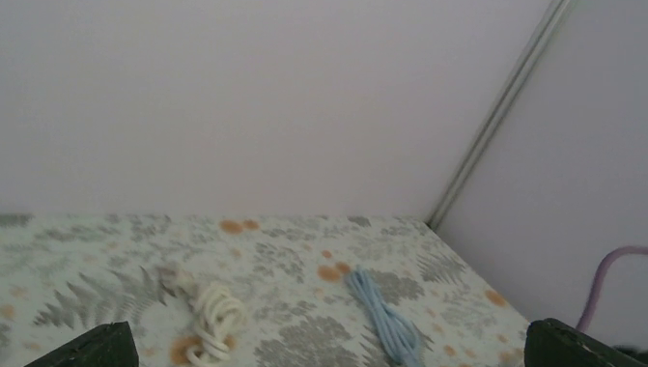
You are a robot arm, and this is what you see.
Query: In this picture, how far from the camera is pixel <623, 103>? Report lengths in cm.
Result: It's 74.2 centimetres away.
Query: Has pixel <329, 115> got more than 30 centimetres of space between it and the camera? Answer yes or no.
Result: yes
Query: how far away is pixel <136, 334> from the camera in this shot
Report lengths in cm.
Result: Somewhere near 46.0 centimetres.
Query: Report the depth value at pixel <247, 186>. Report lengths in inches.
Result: 28.1 inches from the camera.
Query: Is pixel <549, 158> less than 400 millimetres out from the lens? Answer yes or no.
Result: no
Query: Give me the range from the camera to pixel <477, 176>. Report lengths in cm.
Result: That's 96.5 centimetres.
